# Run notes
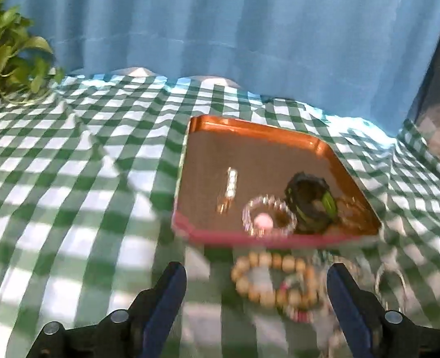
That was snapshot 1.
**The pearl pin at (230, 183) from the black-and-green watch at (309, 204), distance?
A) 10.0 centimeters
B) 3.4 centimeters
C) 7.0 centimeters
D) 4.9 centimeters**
A) 10.0 centimeters

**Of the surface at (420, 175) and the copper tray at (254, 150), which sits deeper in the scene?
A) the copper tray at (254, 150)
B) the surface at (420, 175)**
B) the surface at (420, 175)

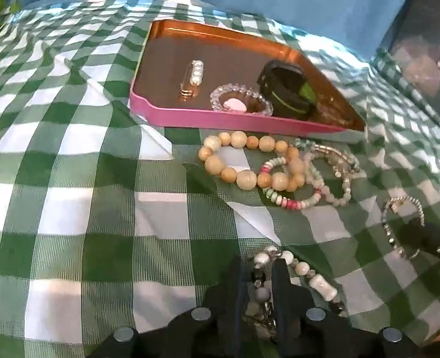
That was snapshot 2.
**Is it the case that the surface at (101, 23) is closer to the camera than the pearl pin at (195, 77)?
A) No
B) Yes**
A) No

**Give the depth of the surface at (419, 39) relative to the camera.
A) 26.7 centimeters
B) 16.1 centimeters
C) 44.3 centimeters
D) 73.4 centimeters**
C) 44.3 centimeters

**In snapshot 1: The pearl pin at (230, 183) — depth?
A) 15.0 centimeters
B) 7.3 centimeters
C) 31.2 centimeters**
C) 31.2 centimeters

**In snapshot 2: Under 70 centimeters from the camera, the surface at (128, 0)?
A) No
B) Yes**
B) Yes

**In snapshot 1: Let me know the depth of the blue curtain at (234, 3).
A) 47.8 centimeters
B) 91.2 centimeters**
A) 47.8 centimeters

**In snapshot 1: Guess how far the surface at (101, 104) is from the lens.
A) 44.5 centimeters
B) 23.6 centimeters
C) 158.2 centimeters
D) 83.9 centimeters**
A) 44.5 centimeters

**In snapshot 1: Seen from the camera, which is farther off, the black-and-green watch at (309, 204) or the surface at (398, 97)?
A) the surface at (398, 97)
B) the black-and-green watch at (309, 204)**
A) the surface at (398, 97)

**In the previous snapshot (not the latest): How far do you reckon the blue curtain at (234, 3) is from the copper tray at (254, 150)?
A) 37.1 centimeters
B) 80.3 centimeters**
A) 37.1 centimeters

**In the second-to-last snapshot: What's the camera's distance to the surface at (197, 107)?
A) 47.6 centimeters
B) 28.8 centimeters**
A) 47.6 centimeters

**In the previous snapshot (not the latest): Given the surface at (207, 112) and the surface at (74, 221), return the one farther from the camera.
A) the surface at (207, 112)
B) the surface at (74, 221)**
A) the surface at (207, 112)

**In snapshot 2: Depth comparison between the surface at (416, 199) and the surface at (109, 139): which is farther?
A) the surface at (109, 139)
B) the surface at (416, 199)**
B) the surface at (416, 199)

